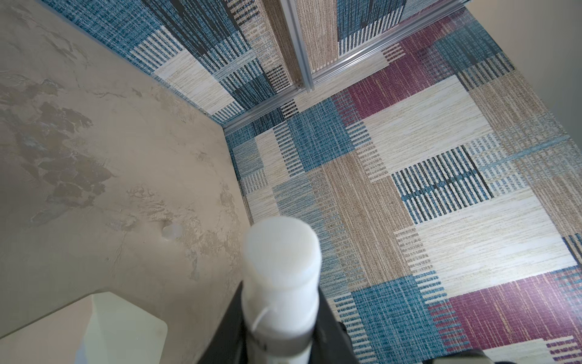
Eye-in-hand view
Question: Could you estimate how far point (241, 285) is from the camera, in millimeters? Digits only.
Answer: 86

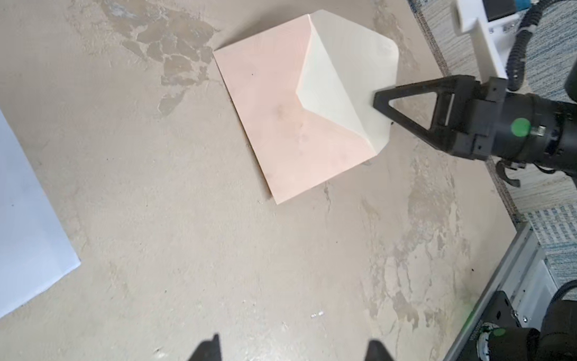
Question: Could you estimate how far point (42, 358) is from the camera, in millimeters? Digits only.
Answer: 230

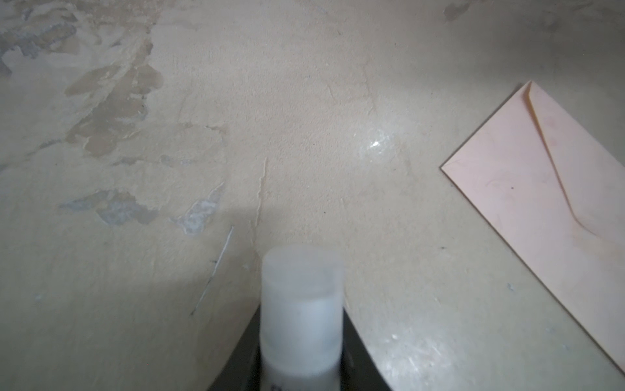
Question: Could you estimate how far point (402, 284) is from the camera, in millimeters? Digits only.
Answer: 114

